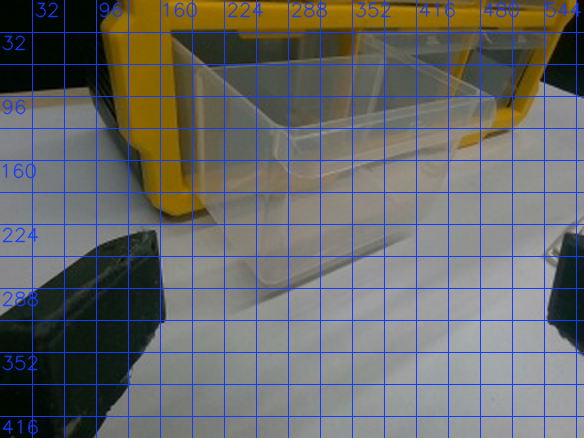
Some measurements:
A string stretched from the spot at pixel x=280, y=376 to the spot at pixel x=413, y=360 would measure 2.5 inches.
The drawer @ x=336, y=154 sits 5.4 inches from the camera.
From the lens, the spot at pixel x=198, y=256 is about 9.0 inches away.
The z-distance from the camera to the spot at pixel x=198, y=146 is 7.7 inches.
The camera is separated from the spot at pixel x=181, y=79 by 7.4 inches.
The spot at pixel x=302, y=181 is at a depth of 6.1 inches.
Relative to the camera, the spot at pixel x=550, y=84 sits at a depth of 23.4 inches.
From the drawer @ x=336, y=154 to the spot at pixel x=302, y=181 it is 0.8 inches.
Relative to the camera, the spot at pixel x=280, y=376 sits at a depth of 6.9 inches.
